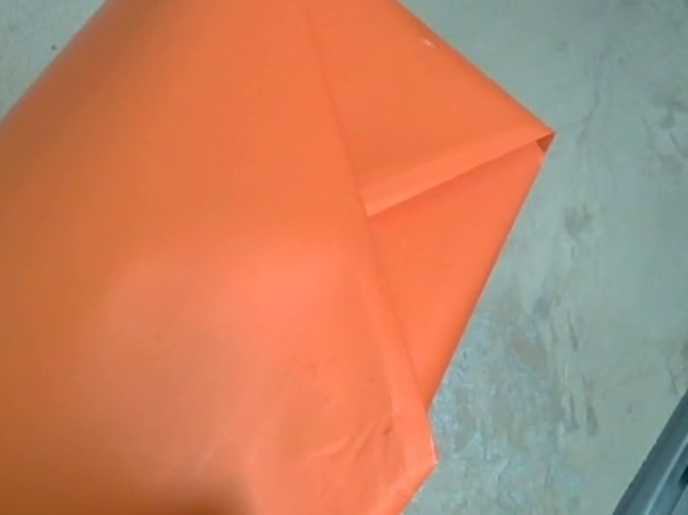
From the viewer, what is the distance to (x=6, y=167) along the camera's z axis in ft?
0.283

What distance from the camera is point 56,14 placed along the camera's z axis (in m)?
0.248

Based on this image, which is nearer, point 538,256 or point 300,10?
point 300,10

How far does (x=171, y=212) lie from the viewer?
88 millimetres

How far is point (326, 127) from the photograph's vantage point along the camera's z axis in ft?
0.340

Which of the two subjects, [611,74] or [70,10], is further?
[611,74]

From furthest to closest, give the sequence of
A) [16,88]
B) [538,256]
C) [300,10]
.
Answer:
[538,256]
[16,88]
[300,10]

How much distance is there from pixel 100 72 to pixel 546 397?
31.5cm

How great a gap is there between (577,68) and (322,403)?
14.71 inches

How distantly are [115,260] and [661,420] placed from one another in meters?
0.399

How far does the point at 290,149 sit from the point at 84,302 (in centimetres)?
3.3

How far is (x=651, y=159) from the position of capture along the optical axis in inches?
18.04

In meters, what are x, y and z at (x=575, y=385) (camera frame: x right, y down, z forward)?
(0.111, 0.062, 0.384)

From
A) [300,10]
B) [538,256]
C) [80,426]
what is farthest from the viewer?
[538,256]

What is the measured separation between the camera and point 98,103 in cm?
9.0

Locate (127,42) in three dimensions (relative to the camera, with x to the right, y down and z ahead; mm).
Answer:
(-27, -27, 94)

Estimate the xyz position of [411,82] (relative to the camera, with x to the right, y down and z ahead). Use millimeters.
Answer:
(10, -26, 119)

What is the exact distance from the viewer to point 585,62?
434 millimetres

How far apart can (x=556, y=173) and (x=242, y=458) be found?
1.110 ft

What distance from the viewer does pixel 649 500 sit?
404mm

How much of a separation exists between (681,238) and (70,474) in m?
0.446

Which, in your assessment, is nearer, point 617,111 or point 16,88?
point 16,88

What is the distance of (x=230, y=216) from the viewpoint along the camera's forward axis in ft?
0.303
